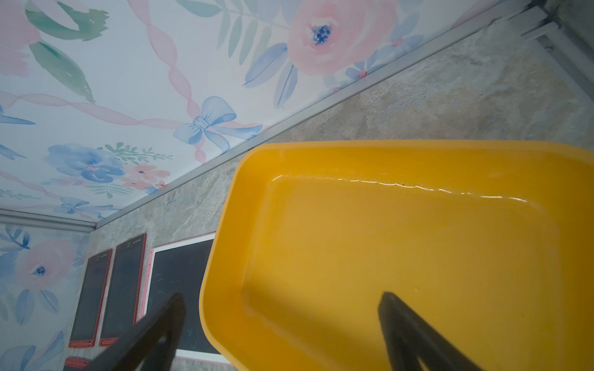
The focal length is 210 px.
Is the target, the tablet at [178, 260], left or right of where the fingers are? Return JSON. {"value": "left"}
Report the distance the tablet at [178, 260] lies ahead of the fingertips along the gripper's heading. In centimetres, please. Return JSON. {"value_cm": 25.1}
